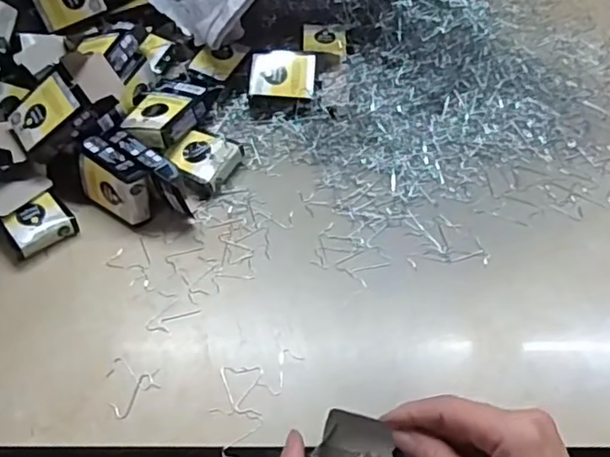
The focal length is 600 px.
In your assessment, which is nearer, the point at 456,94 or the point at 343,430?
the point at 343,430

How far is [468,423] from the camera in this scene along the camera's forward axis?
0.32 meters

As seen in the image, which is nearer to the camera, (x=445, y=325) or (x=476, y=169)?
(x=445, y=325)

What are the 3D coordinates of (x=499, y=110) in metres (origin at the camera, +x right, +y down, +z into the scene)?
(0.191, -0.116, 0.595)

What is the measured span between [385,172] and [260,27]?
225 mm

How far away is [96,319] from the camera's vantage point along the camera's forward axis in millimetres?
471

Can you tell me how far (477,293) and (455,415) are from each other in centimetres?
17.2

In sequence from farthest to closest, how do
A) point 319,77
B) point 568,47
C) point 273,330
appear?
point 568,47 > point 319,77 > point 273,330

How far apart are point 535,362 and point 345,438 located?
0.548ft

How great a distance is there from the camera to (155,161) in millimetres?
494

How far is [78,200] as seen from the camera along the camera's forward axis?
1.742 ft

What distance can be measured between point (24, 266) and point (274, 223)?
21.5 cm

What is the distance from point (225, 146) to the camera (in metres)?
0.55

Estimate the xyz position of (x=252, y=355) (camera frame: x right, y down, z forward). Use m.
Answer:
(-0.040, 0.096, 0.451)

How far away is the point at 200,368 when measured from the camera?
447mm

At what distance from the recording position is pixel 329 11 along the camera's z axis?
0.63m

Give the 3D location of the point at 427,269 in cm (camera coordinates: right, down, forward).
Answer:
(10.1, 3.4, 49.9)

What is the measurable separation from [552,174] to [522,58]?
15.5 centimetres

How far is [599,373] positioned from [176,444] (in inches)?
12.05

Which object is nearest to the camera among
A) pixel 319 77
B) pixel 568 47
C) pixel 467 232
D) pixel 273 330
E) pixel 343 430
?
pixel 343 430

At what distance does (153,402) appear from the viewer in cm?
43.3

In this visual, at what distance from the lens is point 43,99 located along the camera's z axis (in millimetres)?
509
